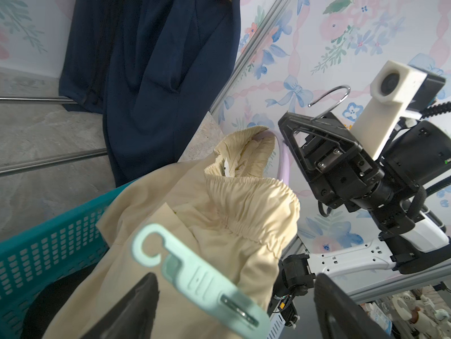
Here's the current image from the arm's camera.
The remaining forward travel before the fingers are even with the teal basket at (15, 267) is 101mm.
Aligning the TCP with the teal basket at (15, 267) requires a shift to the left.
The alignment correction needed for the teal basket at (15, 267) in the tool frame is 286mm left and 121mm down.
